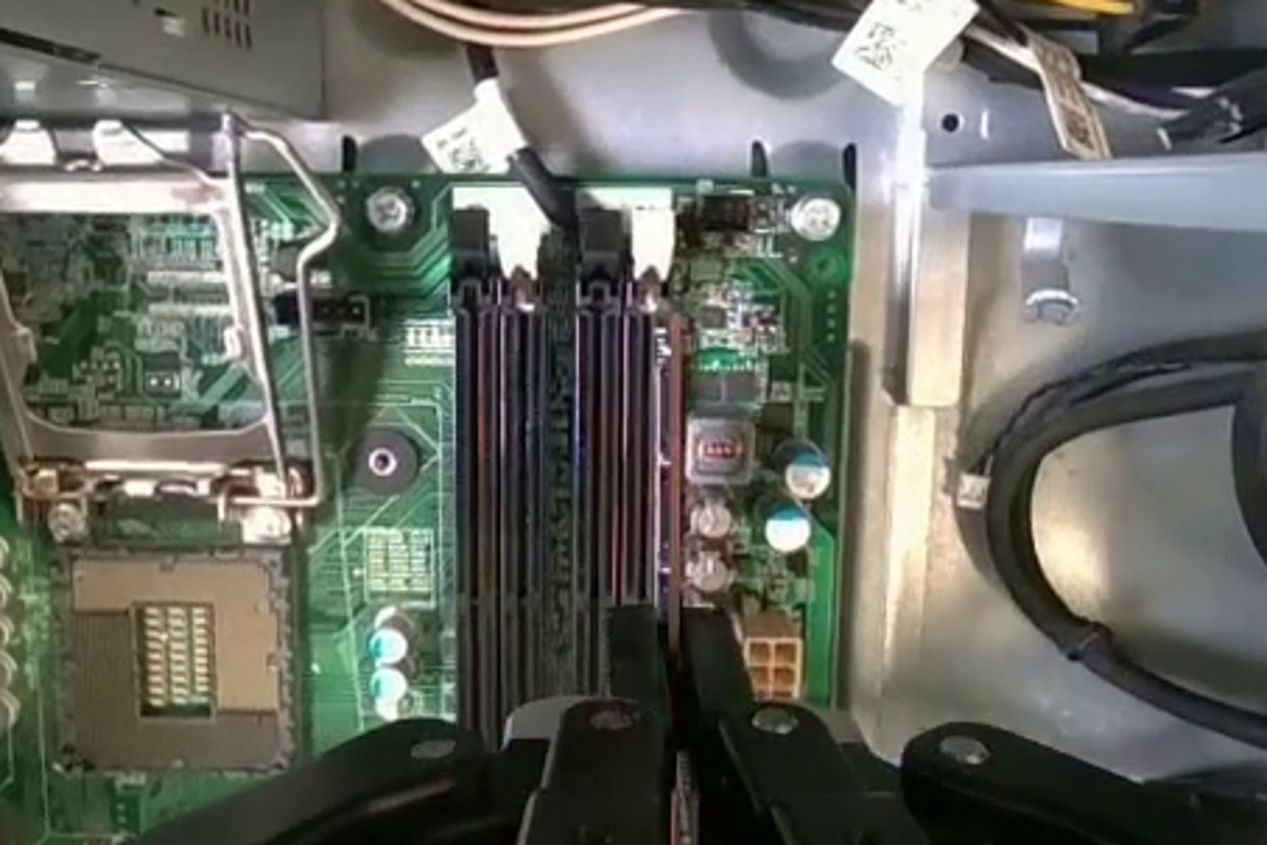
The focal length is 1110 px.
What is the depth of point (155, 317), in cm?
19.0
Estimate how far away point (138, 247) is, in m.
0.19
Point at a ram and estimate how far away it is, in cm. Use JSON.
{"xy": [667, 493], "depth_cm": 18.8}
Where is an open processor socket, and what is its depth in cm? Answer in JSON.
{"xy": [177, 636], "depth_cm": 19.7}
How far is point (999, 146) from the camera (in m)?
0.19
